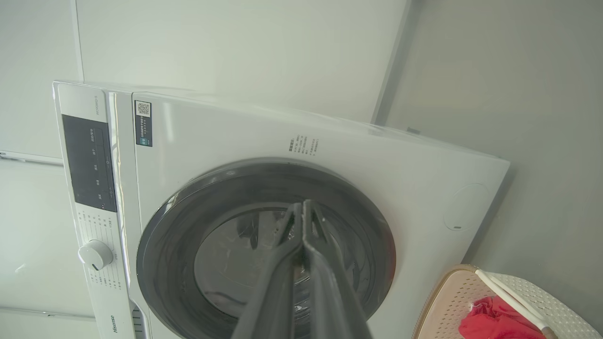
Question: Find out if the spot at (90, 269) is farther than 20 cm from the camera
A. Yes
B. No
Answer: A

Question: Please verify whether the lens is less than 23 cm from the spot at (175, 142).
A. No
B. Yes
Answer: A

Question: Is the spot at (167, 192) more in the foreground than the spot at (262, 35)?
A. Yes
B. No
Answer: A

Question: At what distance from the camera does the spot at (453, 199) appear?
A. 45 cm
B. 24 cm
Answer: A

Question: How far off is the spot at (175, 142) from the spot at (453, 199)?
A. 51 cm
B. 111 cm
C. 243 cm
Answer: A

